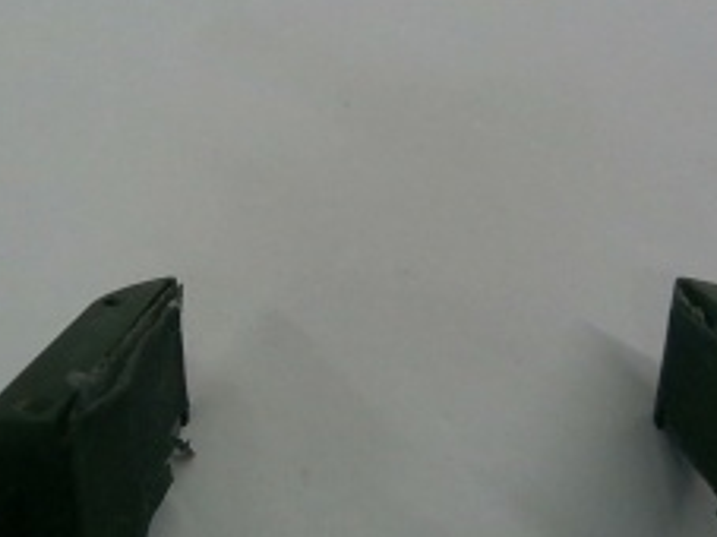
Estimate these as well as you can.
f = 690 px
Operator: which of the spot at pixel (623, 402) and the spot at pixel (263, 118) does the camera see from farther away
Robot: spot at pixel (263, 118)
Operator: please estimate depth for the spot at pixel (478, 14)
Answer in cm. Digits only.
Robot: 15.3
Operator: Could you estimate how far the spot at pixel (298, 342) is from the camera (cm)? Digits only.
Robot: 11.5
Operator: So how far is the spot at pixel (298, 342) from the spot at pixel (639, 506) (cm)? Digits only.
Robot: 5.9
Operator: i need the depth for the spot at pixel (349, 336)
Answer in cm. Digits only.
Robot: 11.5
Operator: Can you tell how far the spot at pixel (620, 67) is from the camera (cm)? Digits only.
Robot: 14.5
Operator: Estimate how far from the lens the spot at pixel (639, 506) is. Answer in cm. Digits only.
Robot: 10.3
